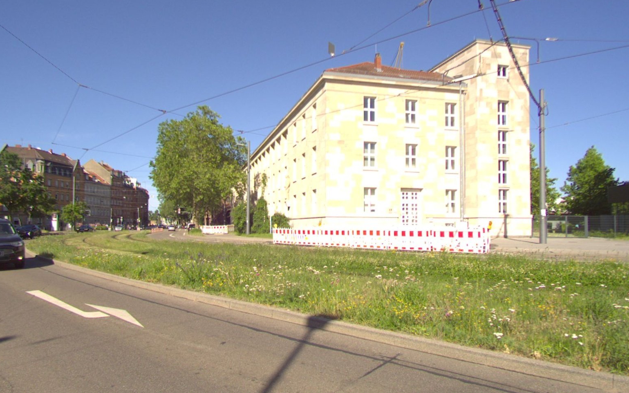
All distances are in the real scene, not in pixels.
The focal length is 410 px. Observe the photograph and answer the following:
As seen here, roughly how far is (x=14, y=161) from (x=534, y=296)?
2653 inches

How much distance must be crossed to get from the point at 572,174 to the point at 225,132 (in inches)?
2384

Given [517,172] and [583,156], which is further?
[583,156]

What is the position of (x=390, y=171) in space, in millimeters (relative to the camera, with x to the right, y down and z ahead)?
(5978, -1901, 32957)

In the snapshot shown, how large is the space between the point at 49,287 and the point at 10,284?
1524 millimetres

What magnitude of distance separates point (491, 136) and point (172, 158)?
115 feet

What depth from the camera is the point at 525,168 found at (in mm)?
34902

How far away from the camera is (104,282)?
9.82m

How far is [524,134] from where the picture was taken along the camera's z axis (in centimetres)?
3521

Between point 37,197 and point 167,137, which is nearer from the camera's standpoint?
point 167,137

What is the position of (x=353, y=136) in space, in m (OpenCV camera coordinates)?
(2.99, -4.50, 32.25)

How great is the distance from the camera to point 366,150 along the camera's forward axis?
109 ft

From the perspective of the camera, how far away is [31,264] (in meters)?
14.5

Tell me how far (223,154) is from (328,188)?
26045mm

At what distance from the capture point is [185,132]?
5405cm

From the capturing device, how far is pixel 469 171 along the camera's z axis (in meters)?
34.6

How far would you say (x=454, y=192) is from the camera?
35078 mm

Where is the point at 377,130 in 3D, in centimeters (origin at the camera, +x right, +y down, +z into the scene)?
(488, -502, 3289)

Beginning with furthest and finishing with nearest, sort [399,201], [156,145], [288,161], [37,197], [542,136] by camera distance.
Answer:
[37,197] > [156,145] > [288,161] > [399,201] > [542,136]

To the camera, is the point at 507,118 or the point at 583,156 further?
the point at 583,156

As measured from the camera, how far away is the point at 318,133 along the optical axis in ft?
109

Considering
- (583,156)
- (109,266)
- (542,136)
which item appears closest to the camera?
(109,266)

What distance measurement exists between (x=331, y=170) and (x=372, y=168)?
11.8 ft
